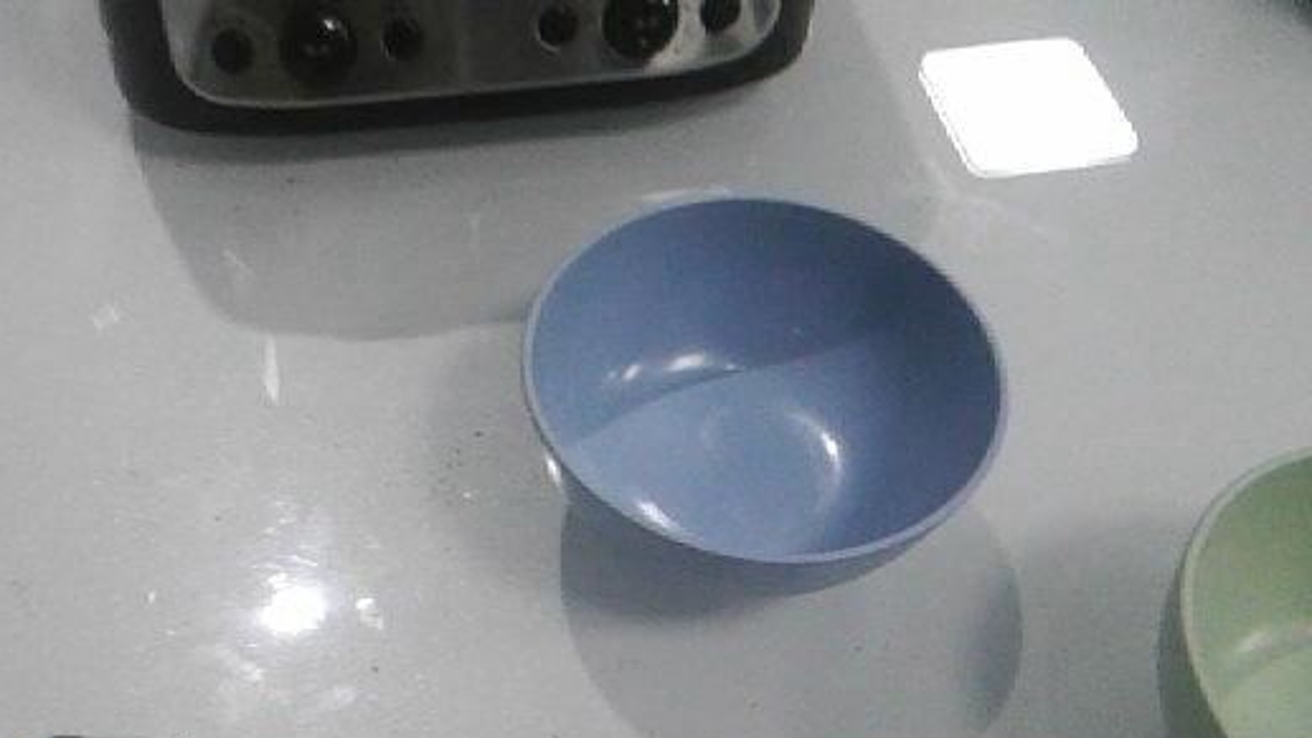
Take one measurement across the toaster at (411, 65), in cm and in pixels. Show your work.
Actual size ≈ 24.8 cm
Edges: (118, 65), (782, 65)
Apparent size = 782 - 118 = 664 px
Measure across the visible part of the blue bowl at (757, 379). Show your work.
Actual size ≈ 13.3 cm
Edges: (547, 287), (980, 475)
Apparent size = sqrt((980 - 547)^2 + (475 - 287)^2) = 472 px
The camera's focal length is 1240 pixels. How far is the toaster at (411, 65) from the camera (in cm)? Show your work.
Distance = focal length * actual size / apparent size = 1240 * 24.8 / 664 = 46.3 cm
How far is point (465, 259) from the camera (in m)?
0.451
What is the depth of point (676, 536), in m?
0.318
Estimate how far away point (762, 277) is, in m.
0.398
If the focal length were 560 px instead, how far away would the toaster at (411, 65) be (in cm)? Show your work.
Distance = focal length * actual size / apparent size = 560 * 24.8 / 664 = 20.9 cm
